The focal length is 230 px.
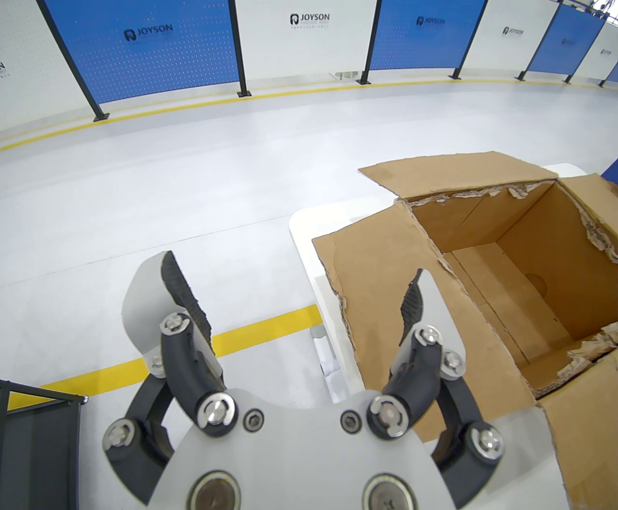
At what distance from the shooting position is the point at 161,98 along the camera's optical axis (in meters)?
2.164

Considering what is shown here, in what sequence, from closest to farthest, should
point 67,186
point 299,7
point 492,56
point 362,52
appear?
point 67,186 → point 299,7 → point 362,52 → point 492,56

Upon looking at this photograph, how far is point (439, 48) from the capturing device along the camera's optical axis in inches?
103.00

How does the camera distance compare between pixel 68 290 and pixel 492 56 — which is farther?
pixel 492 56

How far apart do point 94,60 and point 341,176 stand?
232.9cm

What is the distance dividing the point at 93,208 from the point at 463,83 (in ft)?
14.256

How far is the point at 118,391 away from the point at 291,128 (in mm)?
2110

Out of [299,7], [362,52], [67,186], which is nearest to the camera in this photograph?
[67,186]

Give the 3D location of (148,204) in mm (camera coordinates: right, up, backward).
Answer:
(-952, 349, -1430)

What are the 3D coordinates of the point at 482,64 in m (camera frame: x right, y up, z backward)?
(2.567, 2.747, -2.971)

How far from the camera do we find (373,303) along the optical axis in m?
0.239

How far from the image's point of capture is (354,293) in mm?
251

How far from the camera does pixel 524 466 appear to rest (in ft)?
0.842

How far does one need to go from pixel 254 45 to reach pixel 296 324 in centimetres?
258.5

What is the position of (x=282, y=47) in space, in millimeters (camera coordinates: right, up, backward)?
(-174, 2086, -2168)

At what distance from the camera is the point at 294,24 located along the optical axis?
2057mm

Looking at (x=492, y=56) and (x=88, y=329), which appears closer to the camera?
(x=88, y=329)

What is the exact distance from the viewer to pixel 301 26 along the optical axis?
82.00 inches

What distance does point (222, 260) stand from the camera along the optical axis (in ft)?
3.979

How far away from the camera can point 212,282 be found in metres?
1.138

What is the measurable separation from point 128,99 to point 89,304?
6.939 ft

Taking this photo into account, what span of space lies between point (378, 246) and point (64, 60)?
298.9cm

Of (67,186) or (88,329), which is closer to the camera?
(88,329)
